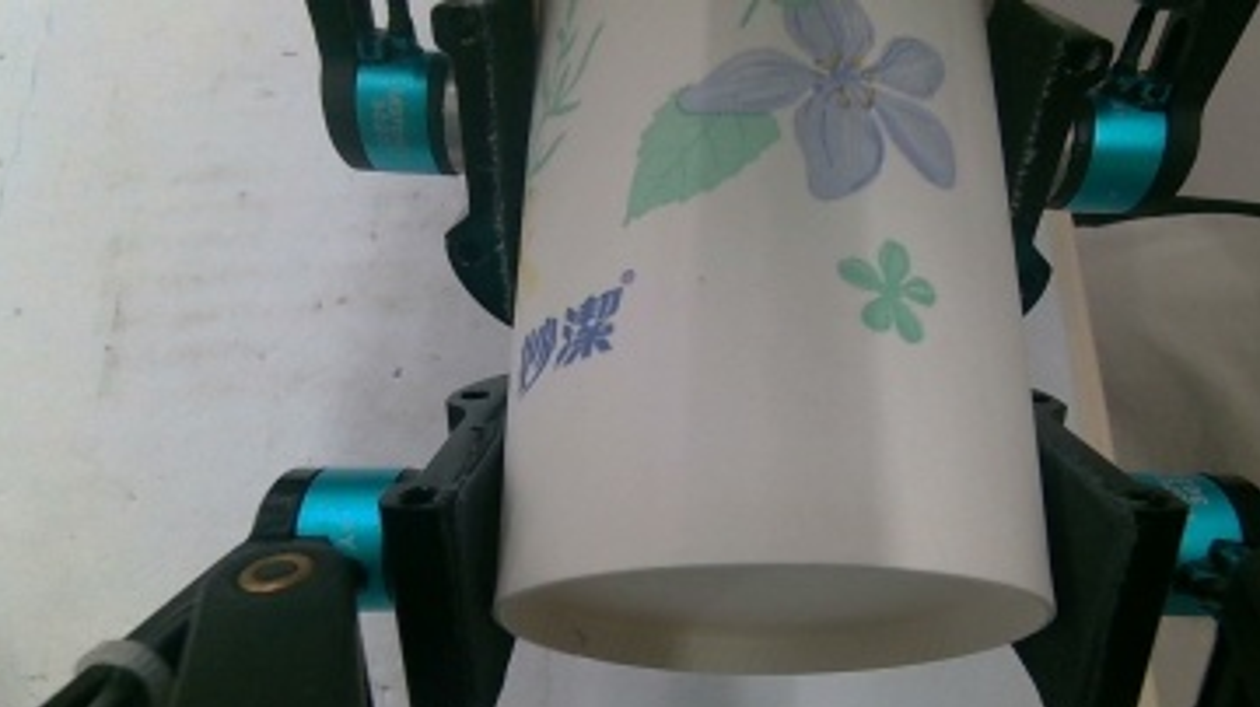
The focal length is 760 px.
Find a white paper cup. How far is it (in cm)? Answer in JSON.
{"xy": [775, 519], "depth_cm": 5.4}
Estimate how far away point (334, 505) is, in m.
0.08
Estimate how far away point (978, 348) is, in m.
0.06
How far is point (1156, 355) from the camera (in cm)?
39.4
